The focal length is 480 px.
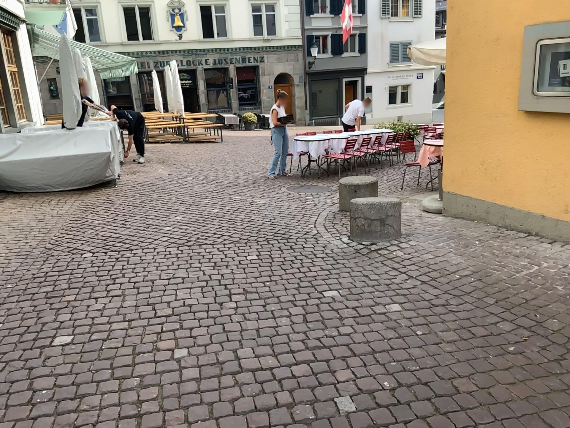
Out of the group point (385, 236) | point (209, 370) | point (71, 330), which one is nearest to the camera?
point (209, 370)

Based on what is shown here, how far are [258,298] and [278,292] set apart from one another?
0.18 meters

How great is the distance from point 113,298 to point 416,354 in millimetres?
2104

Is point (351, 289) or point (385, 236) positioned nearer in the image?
point (351, 289)

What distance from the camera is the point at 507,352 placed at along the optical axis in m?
2.55

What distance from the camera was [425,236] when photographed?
453cm

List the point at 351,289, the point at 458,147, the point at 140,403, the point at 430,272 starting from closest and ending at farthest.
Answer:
the point at 140,403
the point at 351,289
the point at 430,272
the point at 458,147

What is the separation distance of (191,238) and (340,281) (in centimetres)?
180

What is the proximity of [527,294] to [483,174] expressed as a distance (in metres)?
1.79

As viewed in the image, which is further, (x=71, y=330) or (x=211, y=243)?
(x=211, y=243)

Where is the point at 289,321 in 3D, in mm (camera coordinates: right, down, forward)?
(58, 668, 2979)

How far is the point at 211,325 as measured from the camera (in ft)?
9.70

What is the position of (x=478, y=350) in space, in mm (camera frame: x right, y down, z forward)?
(1073, 733, 2572)

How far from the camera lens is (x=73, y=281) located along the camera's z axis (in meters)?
3.76

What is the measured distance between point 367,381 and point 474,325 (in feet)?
3.00

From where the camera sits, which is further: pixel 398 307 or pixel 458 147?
pixel 458 147

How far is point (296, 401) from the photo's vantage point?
218 centimetres

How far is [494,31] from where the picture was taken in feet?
14.1

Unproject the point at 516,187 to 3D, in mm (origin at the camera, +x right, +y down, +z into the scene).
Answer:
(2170, -247, 4367)

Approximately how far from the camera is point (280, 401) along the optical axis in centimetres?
219

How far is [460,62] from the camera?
4.67 meters

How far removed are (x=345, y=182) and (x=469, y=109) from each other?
1.42m

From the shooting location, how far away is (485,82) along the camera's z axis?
4.48 m
